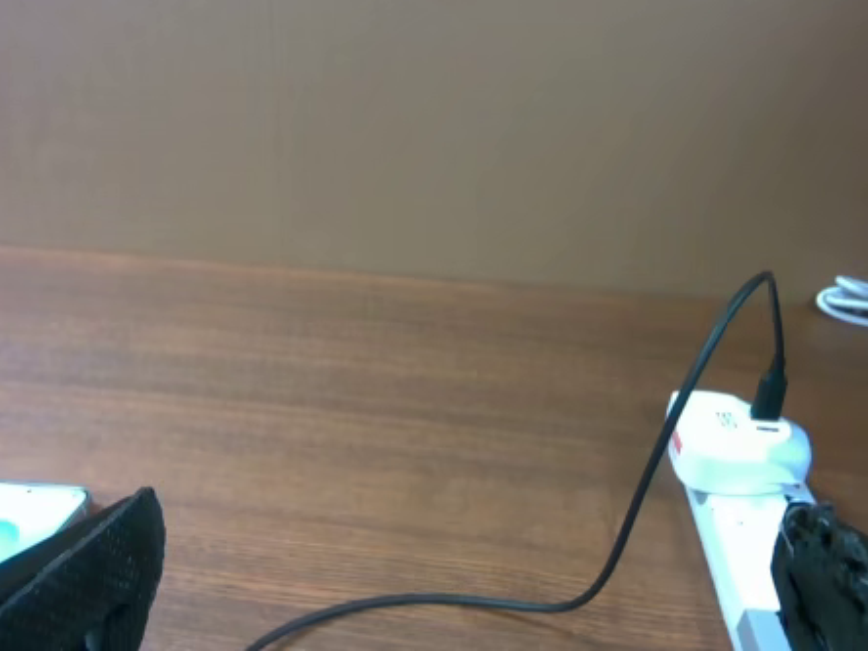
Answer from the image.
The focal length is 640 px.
> Operator check: the phone at column 4, row 515 left or right of TCP? Format: JSON
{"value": "left"}
> Determine if the end effector, advanced 0.3 meters along its pointing direction, would still be short of the phone at column 4, row 515. Format: JSON
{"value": false}
